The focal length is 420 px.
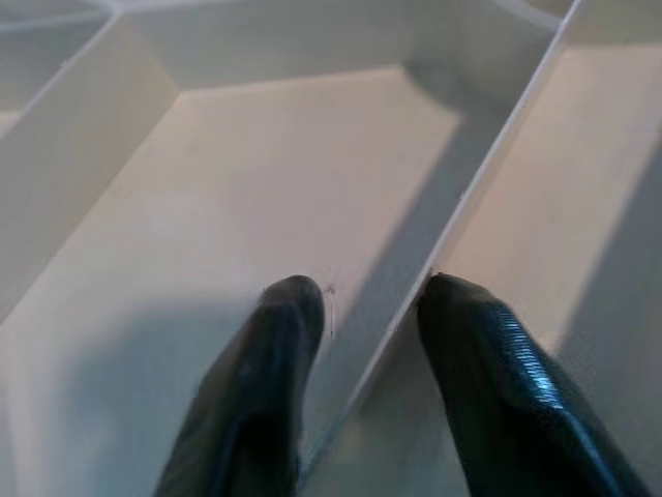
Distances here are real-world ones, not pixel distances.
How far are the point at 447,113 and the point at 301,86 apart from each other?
0.06m

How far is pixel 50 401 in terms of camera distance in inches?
4.89

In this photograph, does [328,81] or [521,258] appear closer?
[521,258]

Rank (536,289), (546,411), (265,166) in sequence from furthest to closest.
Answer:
(265,166) → (536,289) → (546,411)

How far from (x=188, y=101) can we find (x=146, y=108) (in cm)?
1.7

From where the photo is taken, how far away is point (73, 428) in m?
0.12

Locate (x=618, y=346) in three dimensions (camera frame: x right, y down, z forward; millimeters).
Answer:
(64, 22, 95)

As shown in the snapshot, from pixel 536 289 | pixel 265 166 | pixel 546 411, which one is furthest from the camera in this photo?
pixel 265 166

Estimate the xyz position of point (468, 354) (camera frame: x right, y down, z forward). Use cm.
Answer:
(2.3, 1.8, 7.2)

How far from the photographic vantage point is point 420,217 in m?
0.12

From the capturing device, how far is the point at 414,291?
0.312 feet

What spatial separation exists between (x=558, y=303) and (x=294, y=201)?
0.08 meters

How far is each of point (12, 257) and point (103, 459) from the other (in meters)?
0.08

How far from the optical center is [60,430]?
119mm

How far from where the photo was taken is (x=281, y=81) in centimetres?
16.7

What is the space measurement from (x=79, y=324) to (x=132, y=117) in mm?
86

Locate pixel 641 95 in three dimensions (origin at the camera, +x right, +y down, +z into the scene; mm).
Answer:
(86, -43, 117)

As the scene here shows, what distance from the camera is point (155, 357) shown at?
4.79 inches

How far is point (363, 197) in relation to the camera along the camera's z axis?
134 millimetres

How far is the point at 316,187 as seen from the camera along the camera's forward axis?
5.53 inches

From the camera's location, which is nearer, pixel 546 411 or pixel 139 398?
pixel 546 411

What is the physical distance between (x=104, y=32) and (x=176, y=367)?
13.0cm

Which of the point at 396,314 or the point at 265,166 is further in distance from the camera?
the point at 265,166
